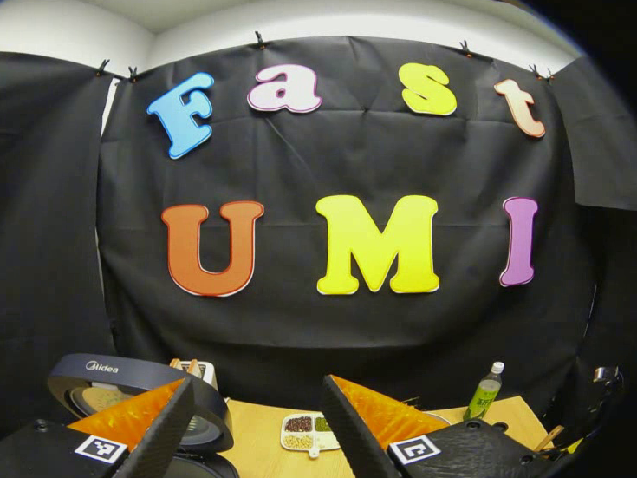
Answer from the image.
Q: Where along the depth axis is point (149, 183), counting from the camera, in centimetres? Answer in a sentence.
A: From the lens, point (149, 183) is about 76.0 cm away.
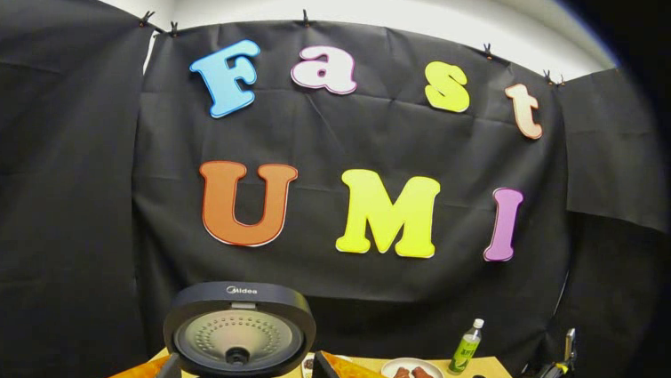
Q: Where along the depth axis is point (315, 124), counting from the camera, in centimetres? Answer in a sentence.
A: From the lens, point (315, 124) is about 92.5 cm away.
